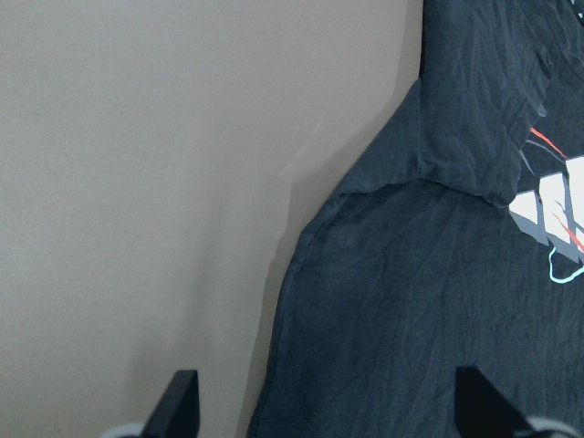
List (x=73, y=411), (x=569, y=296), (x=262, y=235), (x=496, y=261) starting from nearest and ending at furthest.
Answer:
(x=73, y=411) < (x=262, y=235) < (x=496, y=261) < (x=569, y=296)

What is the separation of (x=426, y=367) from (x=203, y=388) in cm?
16.9

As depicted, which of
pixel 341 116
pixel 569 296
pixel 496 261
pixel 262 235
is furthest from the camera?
pixel 569 296

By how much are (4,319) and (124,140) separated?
10.1 cm

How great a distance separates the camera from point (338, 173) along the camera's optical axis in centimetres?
29.4

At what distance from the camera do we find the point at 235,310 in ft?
0.80

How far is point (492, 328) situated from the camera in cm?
35.1

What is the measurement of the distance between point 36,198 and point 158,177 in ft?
0.19

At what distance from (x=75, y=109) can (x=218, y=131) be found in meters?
0.08

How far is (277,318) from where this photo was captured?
0.26m

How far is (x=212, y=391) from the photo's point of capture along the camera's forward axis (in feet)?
0.74

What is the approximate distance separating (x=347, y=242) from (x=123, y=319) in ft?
0.49

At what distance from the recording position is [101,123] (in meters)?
0.22

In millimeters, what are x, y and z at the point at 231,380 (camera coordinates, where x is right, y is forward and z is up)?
(-34, 234, -88)

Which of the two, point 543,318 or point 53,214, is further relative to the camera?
point 543,318

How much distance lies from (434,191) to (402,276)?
0.08 meters

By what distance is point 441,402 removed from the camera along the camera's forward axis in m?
0.31

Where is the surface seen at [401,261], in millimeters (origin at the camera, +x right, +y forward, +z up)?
(81, 315, -30)

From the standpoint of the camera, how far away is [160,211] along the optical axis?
23.1cm

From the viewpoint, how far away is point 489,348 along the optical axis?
34.6 cm

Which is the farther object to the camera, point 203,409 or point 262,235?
point 262,235

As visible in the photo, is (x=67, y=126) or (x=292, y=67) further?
(x=292, y=67)

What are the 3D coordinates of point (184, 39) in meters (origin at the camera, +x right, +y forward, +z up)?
(-0.063, 0.250, 0.107)
